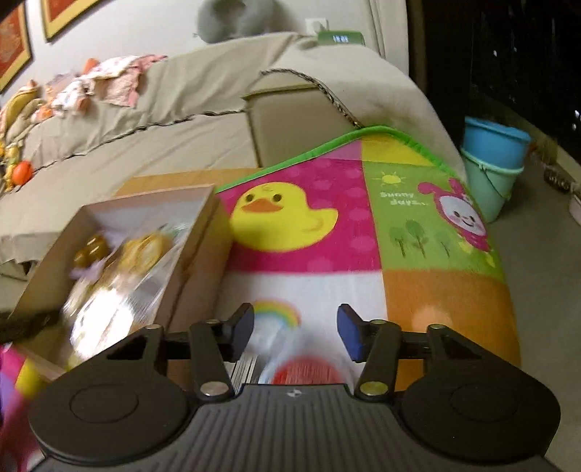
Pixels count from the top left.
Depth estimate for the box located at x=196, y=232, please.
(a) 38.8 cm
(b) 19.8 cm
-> b
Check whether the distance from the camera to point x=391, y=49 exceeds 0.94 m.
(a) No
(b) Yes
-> a
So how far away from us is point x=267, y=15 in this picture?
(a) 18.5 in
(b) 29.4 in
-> b
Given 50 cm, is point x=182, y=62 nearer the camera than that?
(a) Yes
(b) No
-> b
